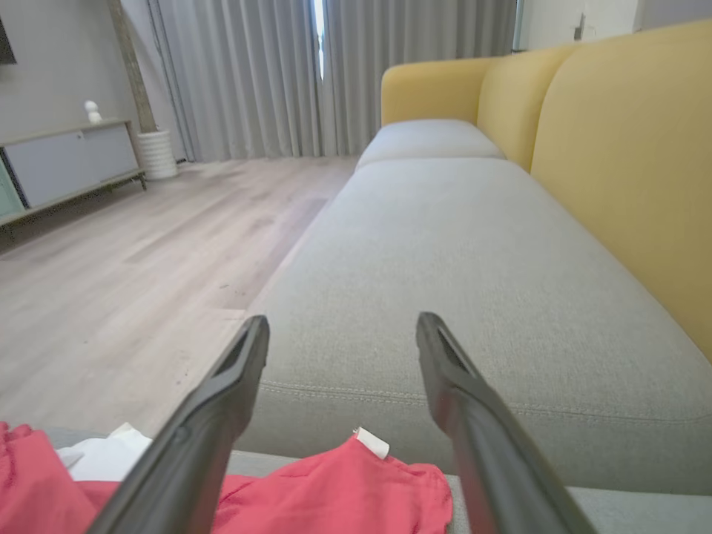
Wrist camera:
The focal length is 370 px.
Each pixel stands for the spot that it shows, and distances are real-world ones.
The distance separating point (710, 315) and point (486, 230) is roughly 31.7 cm.
From the viewpoint of this photo, point (599, 344) is 38.9 cm away.
Looking through the camera, point (472, 122) is about 232.0 cm away.
The direct distance between point (618, 284) and point (599, 344) works out to 15.9 cm.
